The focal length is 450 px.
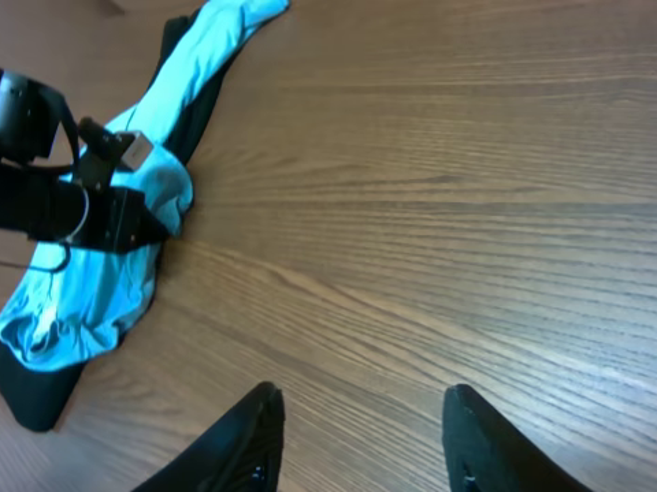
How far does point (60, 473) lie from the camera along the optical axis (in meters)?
0.504

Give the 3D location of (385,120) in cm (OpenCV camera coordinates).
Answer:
(5.7, -12.5, 43.9)

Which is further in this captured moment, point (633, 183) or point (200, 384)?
point (200, 384)

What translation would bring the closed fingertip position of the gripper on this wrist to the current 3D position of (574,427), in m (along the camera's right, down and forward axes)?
(0.149, 0.081, 0.174)

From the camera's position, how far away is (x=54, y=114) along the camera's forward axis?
1.271 ft

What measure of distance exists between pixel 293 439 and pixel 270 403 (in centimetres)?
31.3

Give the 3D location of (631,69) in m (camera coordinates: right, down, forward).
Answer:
(0.238, -0.139, 0.327)

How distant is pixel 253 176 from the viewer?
51.2 centimetres

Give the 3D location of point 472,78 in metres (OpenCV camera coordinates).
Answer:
(0.135, -0.156, 0.402)

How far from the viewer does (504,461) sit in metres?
0.059

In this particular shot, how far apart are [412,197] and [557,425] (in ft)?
0.691

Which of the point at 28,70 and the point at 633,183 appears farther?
the point at 28,70

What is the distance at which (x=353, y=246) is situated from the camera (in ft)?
1.333

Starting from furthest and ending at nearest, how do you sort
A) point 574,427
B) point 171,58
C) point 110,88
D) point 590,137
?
point 110,88, point 171,58, point 590,137, point 574,427

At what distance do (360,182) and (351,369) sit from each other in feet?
0.576

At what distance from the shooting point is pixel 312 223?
442 mm

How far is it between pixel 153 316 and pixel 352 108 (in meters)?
0.320

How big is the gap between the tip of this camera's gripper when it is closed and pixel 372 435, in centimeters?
26.7

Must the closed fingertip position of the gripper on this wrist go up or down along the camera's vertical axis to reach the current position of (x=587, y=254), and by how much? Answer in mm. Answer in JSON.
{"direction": "up", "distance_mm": 28}

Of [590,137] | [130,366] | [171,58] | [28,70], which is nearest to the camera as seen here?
[590,137]

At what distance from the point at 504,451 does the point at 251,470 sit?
0.136ft

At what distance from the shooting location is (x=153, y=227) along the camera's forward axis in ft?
1.705

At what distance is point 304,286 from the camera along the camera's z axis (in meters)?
0.420

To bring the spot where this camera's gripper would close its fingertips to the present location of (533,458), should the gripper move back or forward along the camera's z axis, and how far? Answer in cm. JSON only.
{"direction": "back", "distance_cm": 3.5}

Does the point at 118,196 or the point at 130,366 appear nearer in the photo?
the point at 118,196

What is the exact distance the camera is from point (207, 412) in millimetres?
428
